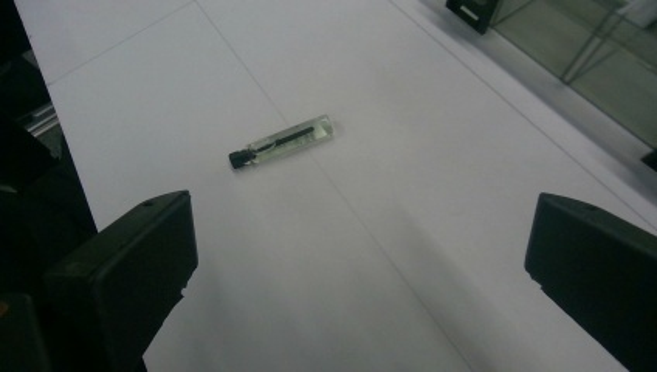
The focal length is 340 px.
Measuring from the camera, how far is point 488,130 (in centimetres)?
15.9

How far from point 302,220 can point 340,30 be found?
11.5 cm

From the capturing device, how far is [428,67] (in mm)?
177

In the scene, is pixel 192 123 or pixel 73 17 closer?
pixel 192 123

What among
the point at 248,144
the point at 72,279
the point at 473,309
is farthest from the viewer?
the point at 248,144

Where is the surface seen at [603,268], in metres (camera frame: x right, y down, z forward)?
(0.058, 0.017, 0.070)

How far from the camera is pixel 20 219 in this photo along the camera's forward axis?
24.8cm

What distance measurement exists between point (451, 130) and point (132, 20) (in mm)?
214

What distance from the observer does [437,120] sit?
16.5cm

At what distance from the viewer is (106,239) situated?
66mm

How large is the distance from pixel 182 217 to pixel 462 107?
0.139m

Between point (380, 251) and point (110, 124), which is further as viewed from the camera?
point (110, 124)

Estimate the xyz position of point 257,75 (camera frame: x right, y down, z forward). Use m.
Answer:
(-0.039, -0.062, 0.190)

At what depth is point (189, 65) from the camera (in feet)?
0.653

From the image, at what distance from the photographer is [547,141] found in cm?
15.3

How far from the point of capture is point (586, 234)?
0.238 feet

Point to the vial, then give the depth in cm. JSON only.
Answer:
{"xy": [282, 143], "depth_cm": 16.4}

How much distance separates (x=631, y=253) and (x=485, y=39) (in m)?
0.148
